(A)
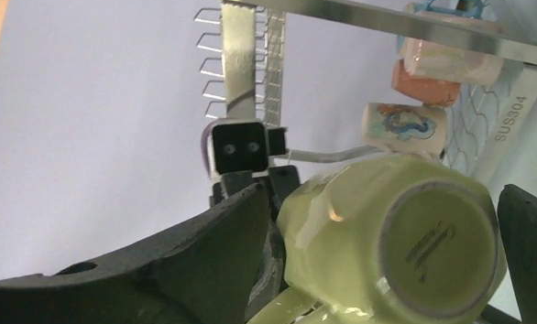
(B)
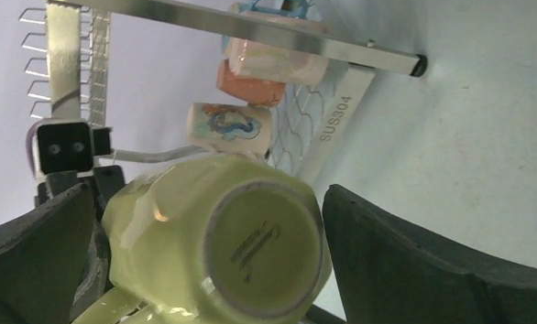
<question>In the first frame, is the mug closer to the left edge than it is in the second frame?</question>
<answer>No.</answer>
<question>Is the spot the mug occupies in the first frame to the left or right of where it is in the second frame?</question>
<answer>Right.</answer>
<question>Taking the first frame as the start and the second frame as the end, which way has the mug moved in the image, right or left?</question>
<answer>Left.</answer>
